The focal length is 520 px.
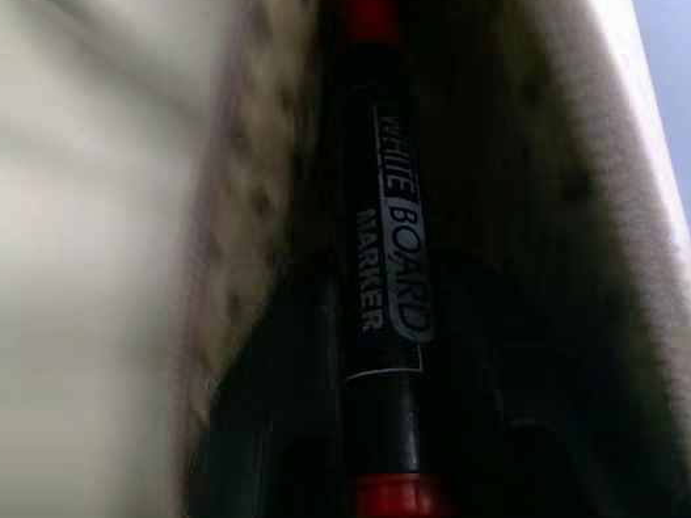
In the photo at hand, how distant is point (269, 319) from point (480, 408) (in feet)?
0.10

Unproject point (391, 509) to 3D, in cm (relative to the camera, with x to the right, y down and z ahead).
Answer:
(0.6, 3.2, 6.7)

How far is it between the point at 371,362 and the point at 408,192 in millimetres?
33

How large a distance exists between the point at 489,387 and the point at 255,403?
0.090 ft

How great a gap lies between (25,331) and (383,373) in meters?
0.07

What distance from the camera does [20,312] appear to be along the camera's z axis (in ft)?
0.33

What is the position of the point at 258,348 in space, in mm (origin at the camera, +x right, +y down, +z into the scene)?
(-11, 11, 66)

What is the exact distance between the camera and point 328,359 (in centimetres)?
6.7

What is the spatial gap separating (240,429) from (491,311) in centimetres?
3.5

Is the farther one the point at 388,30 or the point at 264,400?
the point at 388,30

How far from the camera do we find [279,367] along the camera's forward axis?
63 millimetres

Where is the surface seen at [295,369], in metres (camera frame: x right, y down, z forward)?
(-0.006, 0.013, 0.063)

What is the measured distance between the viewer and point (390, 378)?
7.3 cm

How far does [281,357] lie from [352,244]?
0.094 feet

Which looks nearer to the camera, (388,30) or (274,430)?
(274,430)

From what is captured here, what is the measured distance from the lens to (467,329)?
0.07 metres

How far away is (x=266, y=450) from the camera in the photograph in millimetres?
57

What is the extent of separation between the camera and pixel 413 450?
7.0cm

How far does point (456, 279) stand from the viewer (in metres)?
0.08

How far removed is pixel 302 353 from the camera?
0.07m
